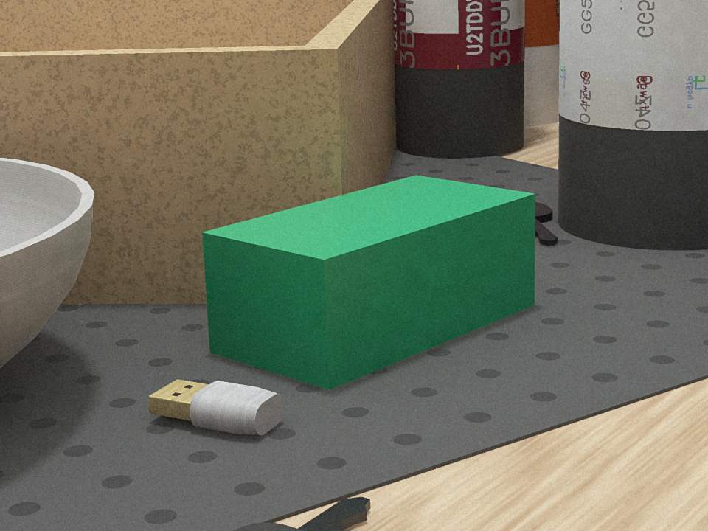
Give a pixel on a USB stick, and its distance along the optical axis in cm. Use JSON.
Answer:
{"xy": [220, 406], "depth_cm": 29.8}

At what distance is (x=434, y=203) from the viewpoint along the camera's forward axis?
370mm

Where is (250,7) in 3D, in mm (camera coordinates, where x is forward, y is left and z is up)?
(760, 59, 148)

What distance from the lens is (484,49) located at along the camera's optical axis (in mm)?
585

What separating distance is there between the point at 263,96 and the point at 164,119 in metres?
0.030

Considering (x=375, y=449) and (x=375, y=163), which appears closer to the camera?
(x=375, y=449)

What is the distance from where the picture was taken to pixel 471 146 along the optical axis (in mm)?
596

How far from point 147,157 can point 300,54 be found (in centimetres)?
5.5

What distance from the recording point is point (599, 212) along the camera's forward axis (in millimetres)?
447

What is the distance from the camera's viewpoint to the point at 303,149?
38.2 cm

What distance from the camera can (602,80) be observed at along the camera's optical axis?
0.435m

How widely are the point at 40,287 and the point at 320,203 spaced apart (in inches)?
4.16

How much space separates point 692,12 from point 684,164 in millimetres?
48

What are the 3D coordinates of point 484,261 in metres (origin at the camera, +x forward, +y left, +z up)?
(0.364, -0.036, 0.001)

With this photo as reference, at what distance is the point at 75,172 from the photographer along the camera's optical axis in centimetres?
39.0

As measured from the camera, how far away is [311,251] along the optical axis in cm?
32.5

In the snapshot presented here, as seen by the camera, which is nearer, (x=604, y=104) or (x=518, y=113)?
(x=604, y=104)
